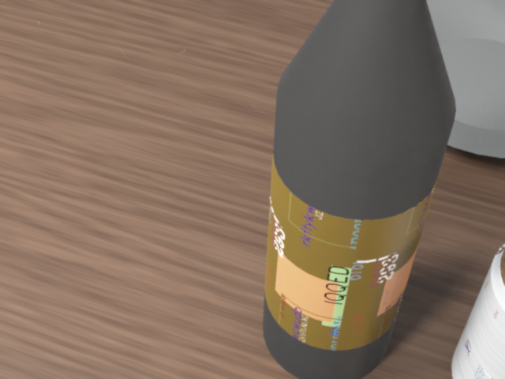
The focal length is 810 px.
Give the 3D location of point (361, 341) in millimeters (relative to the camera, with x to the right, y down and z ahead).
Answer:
(58, 80, 425)

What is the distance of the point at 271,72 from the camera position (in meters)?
0.634

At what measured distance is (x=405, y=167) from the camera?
1.062 ft

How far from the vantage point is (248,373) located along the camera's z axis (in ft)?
1.517

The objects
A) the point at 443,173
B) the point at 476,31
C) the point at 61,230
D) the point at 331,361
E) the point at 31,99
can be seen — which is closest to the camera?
the point at 331,361

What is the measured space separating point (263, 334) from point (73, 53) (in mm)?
295

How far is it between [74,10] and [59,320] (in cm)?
30.5

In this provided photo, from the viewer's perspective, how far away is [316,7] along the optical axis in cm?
69.1

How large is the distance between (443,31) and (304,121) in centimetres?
37.8

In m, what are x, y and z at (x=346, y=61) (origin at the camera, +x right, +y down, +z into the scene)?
(0.036, -0.048, 0.304)

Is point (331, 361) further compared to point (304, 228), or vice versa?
point (331, 361)

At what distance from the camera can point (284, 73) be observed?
344 mm

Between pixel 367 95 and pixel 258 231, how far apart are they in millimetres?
236

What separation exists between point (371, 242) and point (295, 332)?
0.303 feet

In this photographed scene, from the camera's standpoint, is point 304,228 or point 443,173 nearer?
point 304,228

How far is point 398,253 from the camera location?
374 millimetres

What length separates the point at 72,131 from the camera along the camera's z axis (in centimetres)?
58.7

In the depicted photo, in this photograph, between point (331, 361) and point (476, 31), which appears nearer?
point (331, 361)

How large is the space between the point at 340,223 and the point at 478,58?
350 millimetres

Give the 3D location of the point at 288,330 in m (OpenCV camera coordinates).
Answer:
(0.019, 0.075, 0.432)

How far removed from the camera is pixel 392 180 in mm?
327

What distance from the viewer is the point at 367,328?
16.39 inches

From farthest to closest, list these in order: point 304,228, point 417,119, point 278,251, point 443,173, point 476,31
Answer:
point 476,31 > point 443,173 > point 278,251 > point 304,228 > point 417,119
